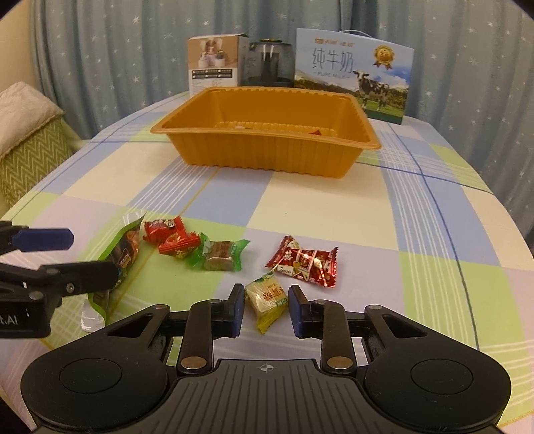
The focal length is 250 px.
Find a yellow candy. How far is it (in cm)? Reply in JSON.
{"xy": [268, 299], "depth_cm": 14.5}
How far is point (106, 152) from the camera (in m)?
0.370
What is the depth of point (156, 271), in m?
0.191
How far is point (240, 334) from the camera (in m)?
0.153
